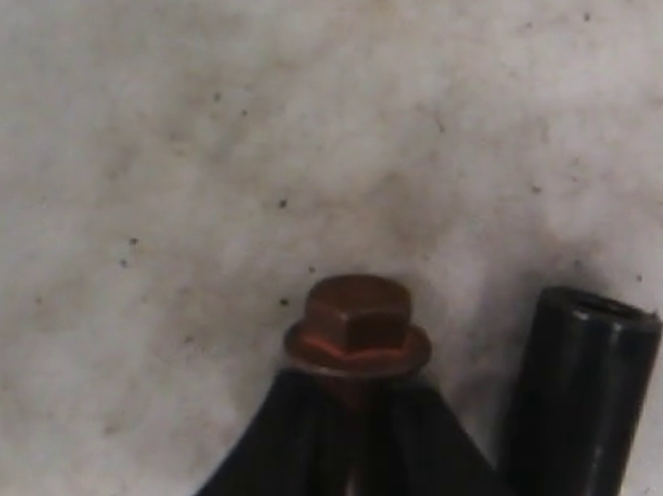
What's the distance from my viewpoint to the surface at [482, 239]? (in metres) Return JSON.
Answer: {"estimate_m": 0.122}
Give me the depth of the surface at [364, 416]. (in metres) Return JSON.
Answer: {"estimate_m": 0.108}
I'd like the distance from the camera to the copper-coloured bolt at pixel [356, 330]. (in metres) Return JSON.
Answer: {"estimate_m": 0.107}
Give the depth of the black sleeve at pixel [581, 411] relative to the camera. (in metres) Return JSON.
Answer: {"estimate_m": 0.115}
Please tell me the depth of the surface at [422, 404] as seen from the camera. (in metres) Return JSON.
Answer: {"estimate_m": 0.104}
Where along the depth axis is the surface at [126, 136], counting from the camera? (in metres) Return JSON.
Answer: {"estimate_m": 0.109}
